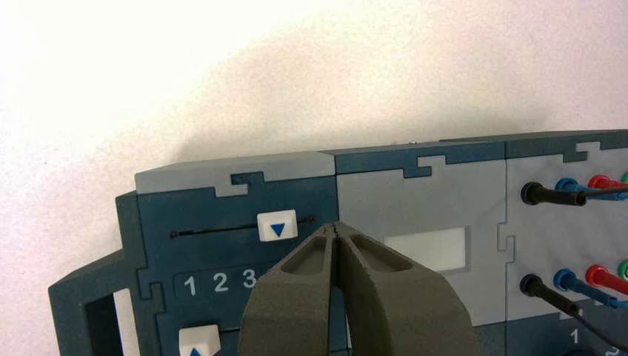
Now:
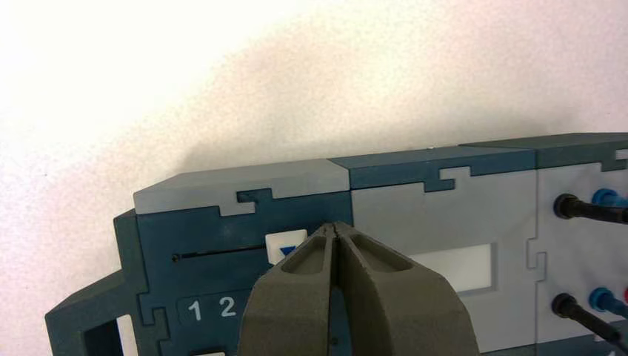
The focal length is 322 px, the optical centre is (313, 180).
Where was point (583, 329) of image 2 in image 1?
[550, 307]
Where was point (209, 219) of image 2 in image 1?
[205, 200]
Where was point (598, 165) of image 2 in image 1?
[560, 157]
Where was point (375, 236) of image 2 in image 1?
[359, 218]
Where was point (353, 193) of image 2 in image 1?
[338, 177]
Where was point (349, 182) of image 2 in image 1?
[334, 168]
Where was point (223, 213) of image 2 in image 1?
[218, 194]
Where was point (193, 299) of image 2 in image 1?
[189, 274]
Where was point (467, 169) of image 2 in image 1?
[443, 158]
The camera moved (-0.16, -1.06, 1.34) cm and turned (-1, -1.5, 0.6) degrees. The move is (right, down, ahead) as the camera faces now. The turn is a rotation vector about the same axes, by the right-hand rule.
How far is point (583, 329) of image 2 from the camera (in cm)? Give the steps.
Same point in image 1: (550, 307)
Lens distortion: small
Corrected for the turn = (550, 307) rotated by (1, 1.5, -0.6) degrees = (563, 300)
Shift in y = 300 - 329 = -29 px
Pixels from centre = 300 - 180 = 120 px
Depth = (focal length * move down - pixels from centre * move ahead) / shift = (322 * (-1.06) - 120 * 1.34) / (-29) = (-341.32 - 160.8) / (-29) = -502.12 / (-29) = 17.3 cm
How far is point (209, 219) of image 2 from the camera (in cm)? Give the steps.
Same point in image 1: (205, 200)
Lens distortion: small
Corrected for the turn = (205, 200) rotated by (1, 1.5, -0.6) degrees = (215, 195)
Shift in y = 195 - 219 = -24 px
Pixels from centre = 195 - 180 = 15 px
Depth = (focal length * move down - pixels from centre * move ahead) / shift = (322 * (-1.06) - 15 * 1.34) / (-24) = (-341.32 - 20.1) / (-24) = -361.42 / (-24) = 15.1 cm
